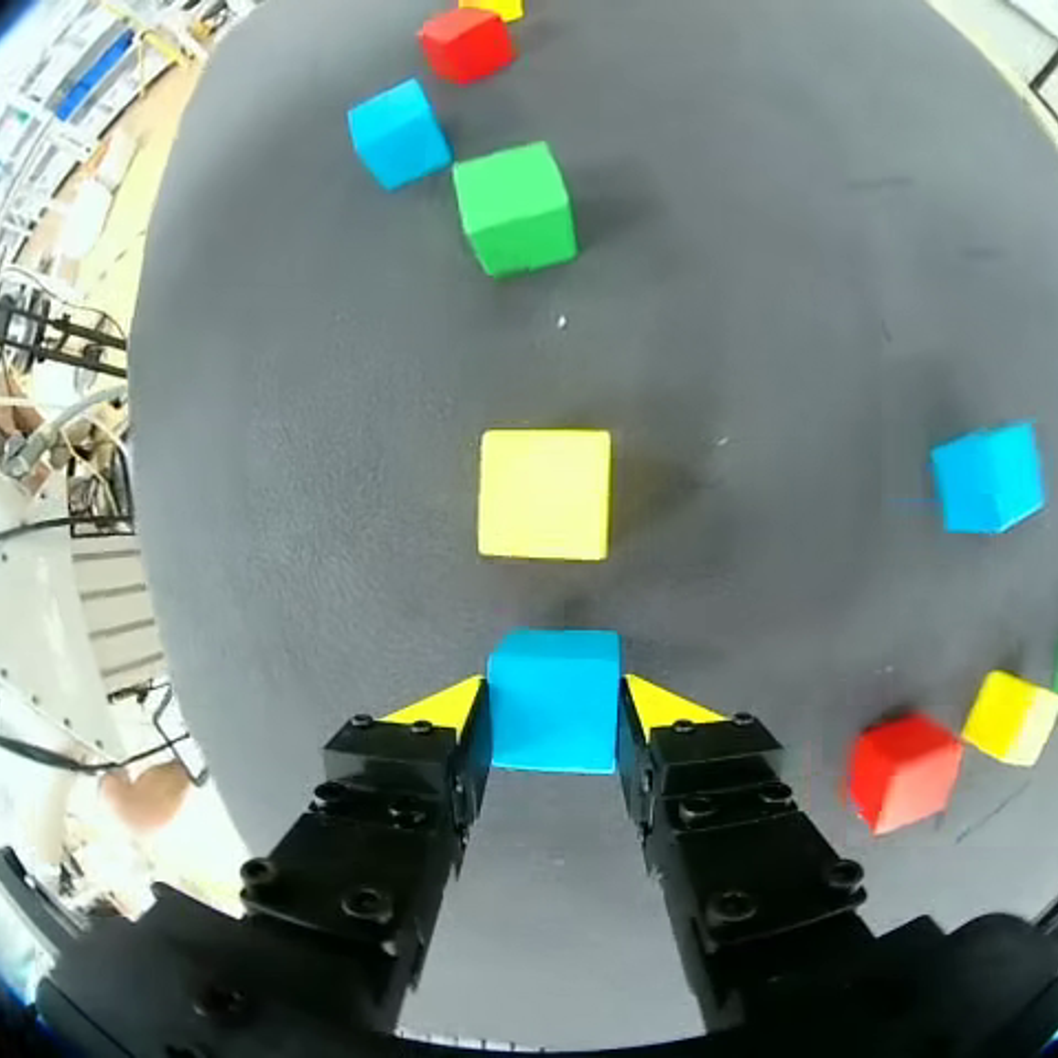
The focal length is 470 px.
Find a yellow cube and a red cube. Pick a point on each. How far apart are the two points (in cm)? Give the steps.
Yellow cube: at (543, 497), depth ≈ 10.8 cm
Red cube: at (904, 761), depth ≈ 10.2 cm
Gap in the image plane ≈ 13.9 cm
Depth gap = 10.8 - 10.2 = 0.6 cm
Total distance = sqrt(gap in the image plane^2 + depth gap^2) = sqrt(13.9^2 + 0.6^2) = 13.9 cm
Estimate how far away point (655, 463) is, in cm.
13.6
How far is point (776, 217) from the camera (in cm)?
13.1
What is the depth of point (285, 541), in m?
0.15
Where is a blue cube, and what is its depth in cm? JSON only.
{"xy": [395, 133], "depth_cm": 11.5}
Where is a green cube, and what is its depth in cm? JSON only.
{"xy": [514, 199], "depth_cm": 10.9}
